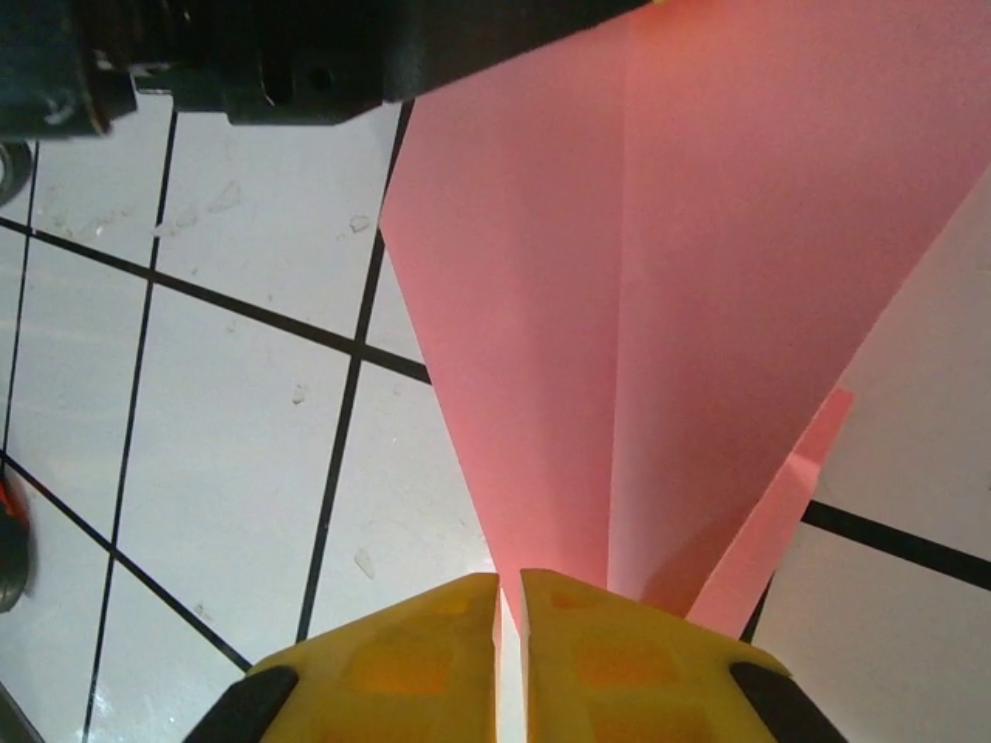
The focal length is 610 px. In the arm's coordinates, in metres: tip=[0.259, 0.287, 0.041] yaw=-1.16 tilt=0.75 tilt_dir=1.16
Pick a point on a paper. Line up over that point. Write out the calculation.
Paper: pixel (651, 310)
Spot straight below the gripper: (590, 563)
Offset right in the image ≈ 0.014 m
Offset up in the image ≈ 0.047 m
Image right, in the arm's axes = (cos(yaw), sin(yaw)) = (cos(-1.16), sin(-1.16)) = (0.399, -0.917)
Image up, in the arm's axes = (-sin(yaw), cos(yaw)) = (0.917, 0.399)
Move = offset right × image right + offset up × image up = 0.014 × (0.399, -0.917) + 0.047 × (0.917, 0.399) = (0.049, 0.006) m
Target = tip + move = (0.259, 0.287) + (0.049, 0.006) = (0.308, 0.293) m
Distance to move = √(0.049² + 0.006²) = 0.049 m
Lined up to begin with (within 0.02 m)? 0.049 ≥ 0.02, so no
